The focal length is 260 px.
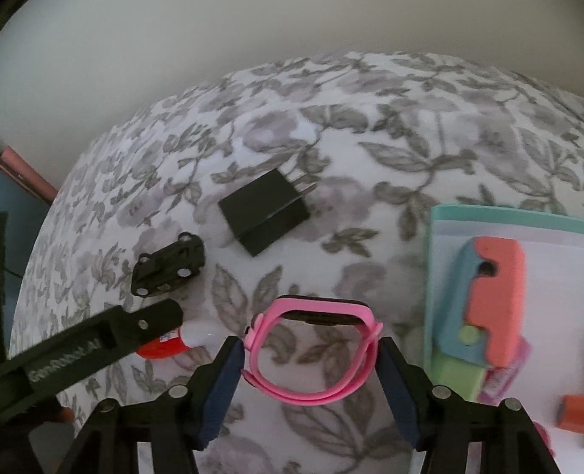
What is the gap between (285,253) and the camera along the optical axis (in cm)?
17.7

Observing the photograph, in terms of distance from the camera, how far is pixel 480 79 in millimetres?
211

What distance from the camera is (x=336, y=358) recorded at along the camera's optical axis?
0.440 feet

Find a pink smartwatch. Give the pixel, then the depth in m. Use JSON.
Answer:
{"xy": [314, 351], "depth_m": 0.140}

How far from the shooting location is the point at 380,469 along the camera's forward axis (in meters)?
0.093

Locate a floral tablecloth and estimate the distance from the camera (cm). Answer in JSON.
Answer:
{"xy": [387, 152], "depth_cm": 19.1}

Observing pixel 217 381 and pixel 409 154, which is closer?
pixel 217 381

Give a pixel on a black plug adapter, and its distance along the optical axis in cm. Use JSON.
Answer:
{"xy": [266, 213], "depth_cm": 16.4}

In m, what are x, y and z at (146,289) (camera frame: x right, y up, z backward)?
(-0.112, -0.037, -0.174)

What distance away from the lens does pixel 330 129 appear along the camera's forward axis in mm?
223

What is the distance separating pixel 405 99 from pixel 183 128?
0.946 feet

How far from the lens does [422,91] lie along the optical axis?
22.0 cm

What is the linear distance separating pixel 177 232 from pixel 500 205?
0.873 feet

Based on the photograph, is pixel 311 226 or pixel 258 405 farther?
pixel 311 226

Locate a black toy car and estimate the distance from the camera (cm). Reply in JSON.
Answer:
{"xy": [169, 266], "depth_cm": 17.9}

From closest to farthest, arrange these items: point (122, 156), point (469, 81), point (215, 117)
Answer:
point (469, 81), point (215, 117), point (122, 156)

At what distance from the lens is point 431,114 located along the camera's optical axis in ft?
0.606

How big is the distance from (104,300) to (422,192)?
1.034 feet

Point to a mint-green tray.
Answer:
(438, 228)

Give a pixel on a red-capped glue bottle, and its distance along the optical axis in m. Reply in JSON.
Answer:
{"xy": [175, 340], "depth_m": 0.152}

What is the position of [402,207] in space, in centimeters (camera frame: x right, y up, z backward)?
(7.4, 2.2, -16.5)

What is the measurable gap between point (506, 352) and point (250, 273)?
163mm

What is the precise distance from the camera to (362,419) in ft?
0.368
